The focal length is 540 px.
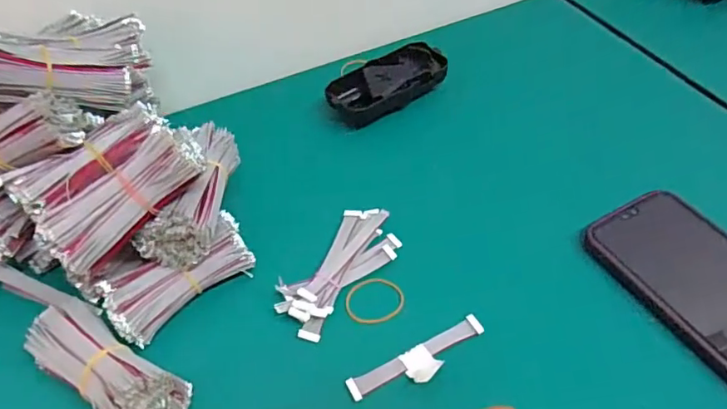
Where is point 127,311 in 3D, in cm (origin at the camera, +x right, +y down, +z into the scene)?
(-14.5, 6.6, 33.0)

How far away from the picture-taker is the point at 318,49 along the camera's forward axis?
54.9 cm

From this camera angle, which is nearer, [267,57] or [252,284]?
[252,284]

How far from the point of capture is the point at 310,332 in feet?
1.12

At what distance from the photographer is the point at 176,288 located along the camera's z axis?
34.5cm

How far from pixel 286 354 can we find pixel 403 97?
25.1cm

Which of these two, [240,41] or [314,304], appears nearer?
[314,304]

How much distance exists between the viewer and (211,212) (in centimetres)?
34.3

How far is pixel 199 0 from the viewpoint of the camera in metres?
0.50

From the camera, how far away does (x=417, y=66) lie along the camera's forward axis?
1.607 ft

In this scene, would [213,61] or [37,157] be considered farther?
[213,61]

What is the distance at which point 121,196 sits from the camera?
31.2cm

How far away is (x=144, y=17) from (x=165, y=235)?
0.25m

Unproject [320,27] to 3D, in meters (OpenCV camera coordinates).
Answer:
(-0.043, -0.179, 0.545)

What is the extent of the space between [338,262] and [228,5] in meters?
0.29

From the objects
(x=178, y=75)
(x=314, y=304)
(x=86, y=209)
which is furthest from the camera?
(x=178, y=75)

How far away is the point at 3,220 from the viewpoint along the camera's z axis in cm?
34.7

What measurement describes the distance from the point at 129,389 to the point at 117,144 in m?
0.15

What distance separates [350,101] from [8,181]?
26.7cm

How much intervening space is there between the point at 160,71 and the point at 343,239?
24.5 cm

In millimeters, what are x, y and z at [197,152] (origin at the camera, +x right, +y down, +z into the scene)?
(-108, -34, 349)

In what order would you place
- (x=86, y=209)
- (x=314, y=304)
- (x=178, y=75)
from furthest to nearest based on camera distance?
(x=178, y=75), (x=314, y=304), (x=86, y=209)

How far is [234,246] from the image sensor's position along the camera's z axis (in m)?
0.36
